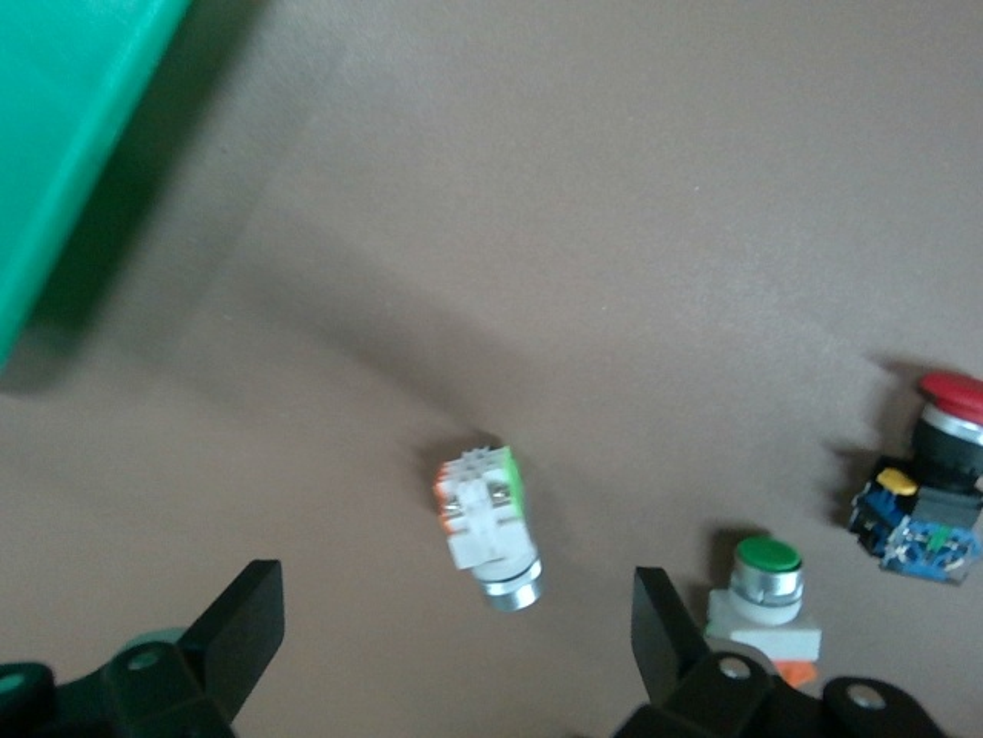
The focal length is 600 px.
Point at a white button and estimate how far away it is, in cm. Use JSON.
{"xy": [489, 518], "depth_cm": 22.3}
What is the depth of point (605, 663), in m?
0.281
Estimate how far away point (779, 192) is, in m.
0.223
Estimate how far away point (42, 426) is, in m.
0.259
